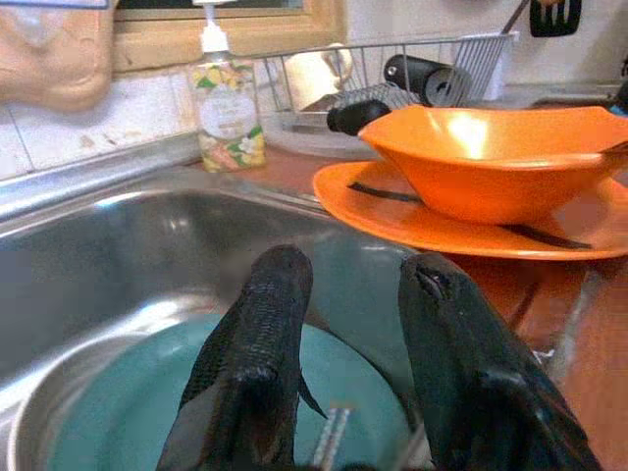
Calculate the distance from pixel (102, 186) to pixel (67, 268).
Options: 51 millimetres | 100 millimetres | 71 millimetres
100 millimetres
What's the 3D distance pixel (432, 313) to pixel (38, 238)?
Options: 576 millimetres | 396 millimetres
396 millimetres
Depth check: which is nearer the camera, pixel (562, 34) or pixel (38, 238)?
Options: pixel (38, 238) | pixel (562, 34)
pixel (38, 238)
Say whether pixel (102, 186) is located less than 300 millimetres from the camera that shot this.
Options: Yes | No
No
